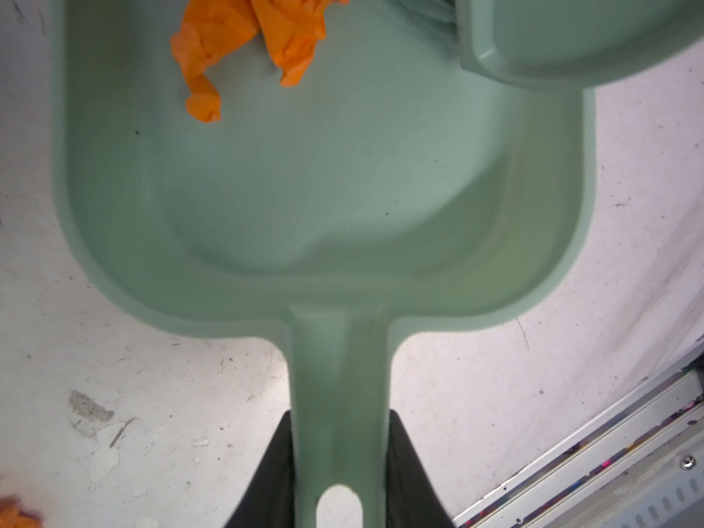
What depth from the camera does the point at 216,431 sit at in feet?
0.451

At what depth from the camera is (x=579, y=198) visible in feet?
0.266

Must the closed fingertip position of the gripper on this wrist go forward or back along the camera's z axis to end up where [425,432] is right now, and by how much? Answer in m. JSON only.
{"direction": "forward", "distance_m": 0.066}

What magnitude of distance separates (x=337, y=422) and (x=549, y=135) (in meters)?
0.100

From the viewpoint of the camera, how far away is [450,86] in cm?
10.0

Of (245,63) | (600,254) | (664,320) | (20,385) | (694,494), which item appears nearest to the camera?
(245,63)

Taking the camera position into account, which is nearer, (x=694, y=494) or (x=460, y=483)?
(x=460, y=483)

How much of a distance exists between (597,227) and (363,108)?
0.123m

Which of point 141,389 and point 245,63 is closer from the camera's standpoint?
point 245,63

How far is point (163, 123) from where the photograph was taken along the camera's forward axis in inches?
3.68

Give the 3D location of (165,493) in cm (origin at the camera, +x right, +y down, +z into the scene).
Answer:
(-9.1, 10.4, 14.2)

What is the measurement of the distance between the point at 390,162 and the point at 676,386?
226 mm

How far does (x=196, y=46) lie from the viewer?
0.082 m

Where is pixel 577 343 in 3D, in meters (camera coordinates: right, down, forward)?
(0.118, 0.039, 0.161)

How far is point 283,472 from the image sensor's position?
0.233 feet

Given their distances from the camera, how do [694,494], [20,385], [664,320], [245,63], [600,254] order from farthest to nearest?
[694,494] → [664,320] → [600,254] → [20,385] → [245,63]

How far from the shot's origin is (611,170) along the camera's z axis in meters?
0.135

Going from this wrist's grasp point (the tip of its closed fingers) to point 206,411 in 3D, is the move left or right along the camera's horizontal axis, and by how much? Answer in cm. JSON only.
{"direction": "left", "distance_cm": 6.2}

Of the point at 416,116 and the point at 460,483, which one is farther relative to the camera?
the point at 460,483

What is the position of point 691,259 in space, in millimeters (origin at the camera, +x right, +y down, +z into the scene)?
(174, -2, 158)

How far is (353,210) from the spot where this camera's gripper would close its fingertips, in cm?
6.8

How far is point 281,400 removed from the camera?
139 mm

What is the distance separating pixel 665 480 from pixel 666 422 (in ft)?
0.157

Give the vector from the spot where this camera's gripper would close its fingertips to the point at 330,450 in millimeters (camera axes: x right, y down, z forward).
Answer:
(-2, -4, -17)

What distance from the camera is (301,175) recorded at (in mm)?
101

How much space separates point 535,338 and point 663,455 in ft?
0.480

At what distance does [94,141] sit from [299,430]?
9.1cm
